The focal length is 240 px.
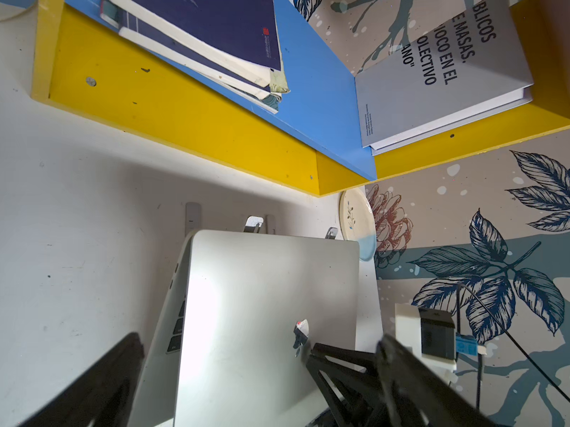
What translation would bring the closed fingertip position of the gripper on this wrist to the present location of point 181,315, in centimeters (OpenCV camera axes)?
(-8.2, 3.5, 10.8)

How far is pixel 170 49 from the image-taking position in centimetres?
16.3

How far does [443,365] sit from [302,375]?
0.478 ft

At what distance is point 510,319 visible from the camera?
0.633 metres

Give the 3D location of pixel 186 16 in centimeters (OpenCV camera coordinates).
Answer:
(-7.1, -13.3, 16.4)

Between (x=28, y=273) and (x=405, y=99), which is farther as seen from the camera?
(x=405, y=99)

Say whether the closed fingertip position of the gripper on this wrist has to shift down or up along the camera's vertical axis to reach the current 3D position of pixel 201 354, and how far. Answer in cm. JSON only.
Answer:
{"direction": "down", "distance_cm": 5.9}

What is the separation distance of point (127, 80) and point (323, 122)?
268mm

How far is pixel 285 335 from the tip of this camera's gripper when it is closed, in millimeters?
189

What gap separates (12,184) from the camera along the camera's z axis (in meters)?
0.193

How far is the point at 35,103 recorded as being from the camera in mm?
213

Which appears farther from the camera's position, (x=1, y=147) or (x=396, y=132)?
(x=396, y=132)

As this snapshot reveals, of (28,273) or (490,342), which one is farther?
(490,342)

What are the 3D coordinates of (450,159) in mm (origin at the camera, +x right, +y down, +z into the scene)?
(275, -85, 433)

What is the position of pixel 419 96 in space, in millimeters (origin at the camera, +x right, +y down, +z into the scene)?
(220, -183, 419)

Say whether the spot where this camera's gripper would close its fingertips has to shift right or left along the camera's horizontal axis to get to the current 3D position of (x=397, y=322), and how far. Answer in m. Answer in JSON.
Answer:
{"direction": "right", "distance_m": 0.113}

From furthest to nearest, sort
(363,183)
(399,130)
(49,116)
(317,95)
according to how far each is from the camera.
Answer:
(363,183) > (399,130) > (317,95) > (49,116)

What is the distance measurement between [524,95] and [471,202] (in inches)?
15.97

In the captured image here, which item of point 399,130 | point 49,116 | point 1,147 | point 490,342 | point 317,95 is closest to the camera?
point 1,147

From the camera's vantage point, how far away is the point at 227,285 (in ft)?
0.692

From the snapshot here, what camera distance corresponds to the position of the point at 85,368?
0.213 meters

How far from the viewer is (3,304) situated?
0.179 metres

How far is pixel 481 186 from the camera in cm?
70.6

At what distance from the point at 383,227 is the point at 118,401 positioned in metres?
0.876

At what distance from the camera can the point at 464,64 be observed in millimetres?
386

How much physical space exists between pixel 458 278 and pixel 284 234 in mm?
539
